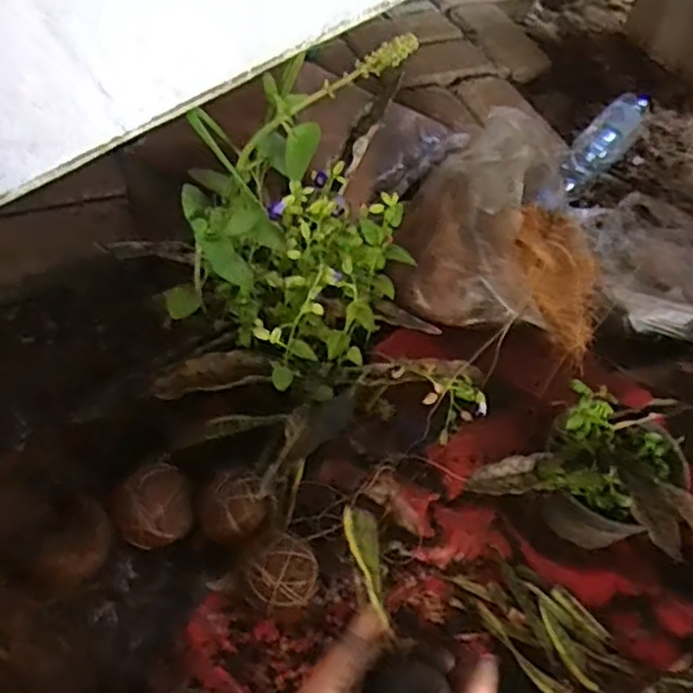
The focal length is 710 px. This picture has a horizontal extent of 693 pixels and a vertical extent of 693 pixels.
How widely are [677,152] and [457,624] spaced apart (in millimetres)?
858

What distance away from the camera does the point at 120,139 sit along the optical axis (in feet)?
1.765

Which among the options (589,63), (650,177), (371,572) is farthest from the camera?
(589,63)

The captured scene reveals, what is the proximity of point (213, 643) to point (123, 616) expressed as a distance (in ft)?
0.274

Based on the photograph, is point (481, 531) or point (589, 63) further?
point (589, 63)

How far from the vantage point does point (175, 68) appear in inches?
20.87

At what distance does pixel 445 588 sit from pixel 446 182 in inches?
16.86

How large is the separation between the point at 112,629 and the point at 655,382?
25.39 inches

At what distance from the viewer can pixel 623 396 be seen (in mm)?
826

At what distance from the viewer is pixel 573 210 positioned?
39.86 inches

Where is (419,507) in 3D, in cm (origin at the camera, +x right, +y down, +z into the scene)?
(7.3, 16.2, 71.2)

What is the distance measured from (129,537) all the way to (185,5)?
1.474 ft

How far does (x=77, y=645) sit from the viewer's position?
2.008ft

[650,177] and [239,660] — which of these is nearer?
[239,660]

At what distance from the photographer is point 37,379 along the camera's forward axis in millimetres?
811

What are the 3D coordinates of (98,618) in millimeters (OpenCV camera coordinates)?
(-219, 241, 629)

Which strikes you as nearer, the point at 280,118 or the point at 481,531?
the point at 280,118

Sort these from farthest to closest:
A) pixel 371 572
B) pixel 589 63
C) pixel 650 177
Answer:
1. pixel 589 63
2. pixel 650 177
3. pixel 371 572

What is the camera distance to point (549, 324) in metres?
0.731

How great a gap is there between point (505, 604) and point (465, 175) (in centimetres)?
44.2

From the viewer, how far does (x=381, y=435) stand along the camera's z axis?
79.4cm

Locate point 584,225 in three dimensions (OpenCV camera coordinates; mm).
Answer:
(334, -169, 994)

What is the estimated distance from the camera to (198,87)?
541mm
